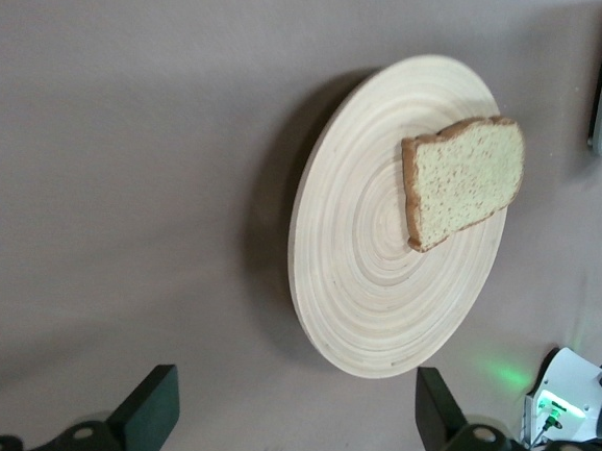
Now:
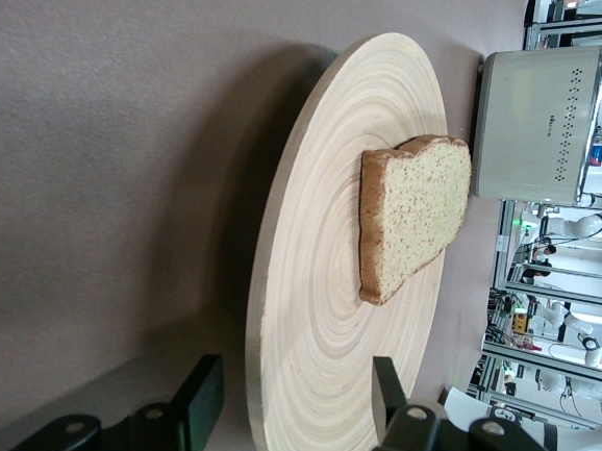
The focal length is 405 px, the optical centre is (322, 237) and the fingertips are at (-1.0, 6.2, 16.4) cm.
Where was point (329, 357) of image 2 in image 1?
[375, 284]
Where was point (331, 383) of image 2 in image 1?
[376, 302]
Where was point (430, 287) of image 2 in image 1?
[489, 243]
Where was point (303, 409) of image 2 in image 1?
[345, 311]
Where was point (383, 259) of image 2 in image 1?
[422, 218]
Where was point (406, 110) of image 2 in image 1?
[447, 102]
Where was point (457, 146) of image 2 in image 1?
[503, 125]
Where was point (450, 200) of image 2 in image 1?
[499, 171]
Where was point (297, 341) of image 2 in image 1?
[340, 267]
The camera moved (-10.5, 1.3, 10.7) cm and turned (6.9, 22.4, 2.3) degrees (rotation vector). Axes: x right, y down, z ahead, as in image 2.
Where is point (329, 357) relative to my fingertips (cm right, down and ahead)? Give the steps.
In image 1: (375, 284)
Lens distortion: small
Corrected for the turn = (375, 284) rotated by (-6.9, -22.4, -2.3) degrees = (216, 338)
Shift in x = 216 - 329 = -113 px
Pixels from centre = 216 - 322 = -106 px
Depth = (focal length * move right - pixels from centre * move ahead) / shift = (405 * (-10.5) - (-106) * 10.7) / (-113) = (-4252.5 - (-1134.2)) / (-113) = -3118.3 / (-113) = 27.6 cm
Right of the camera = (x - centre x) * depth / focal length = (329 - 322) * 27.6 / 405 = 0.5 cm
Down from the camera = (y - centre y) * depth / focal length = (357 - 237) * 27.6 / 405 = 8.2 cm
Offset = (right, down, depth) - fingertips = (0.5, 8.2, 27.6) - (-1.0, 6.2, 16.4) = (1.5, 2.0, 11.2) cm
If I closed now, would that point be between the fingertips? no
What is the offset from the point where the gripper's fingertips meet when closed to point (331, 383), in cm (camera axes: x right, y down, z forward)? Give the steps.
In image 1: (376, 302)
Lens distortion: small
Corrected for the turn = (376, 302) rotated by (-6.9, -22.4, -2.3) degrees = (218, 357)
Shift in x = 218 - 331 = -113 px
Pixels from centre = 218 - 322 = -104 px
Depth = (focal length * move right - pixels from centre * move ahead) / shift = (405 * (-10.5) - (-104) * 10.7) / (-113) = (-4252.5 - (-1112.8)) / (-113) = -3139.7 / (-113) = 27.8 cm
Right of the camera = (x - centre x) * depth / focal length = (331 - 322) * 27.8 / 405 = 0.6 cm
Down from the camera = (y - centre y) * depth / focal length = (383 - 237) * 27.8 / 405 = 10.0 cm
Offset = (right, down, depth) - fingertips = (0.6, 10.0, 27.8) - (-1.0, 6.2, 16.4) = (1.6, 3.8, 11.4) cm
If I closed now, would that point be between the fingertips? no
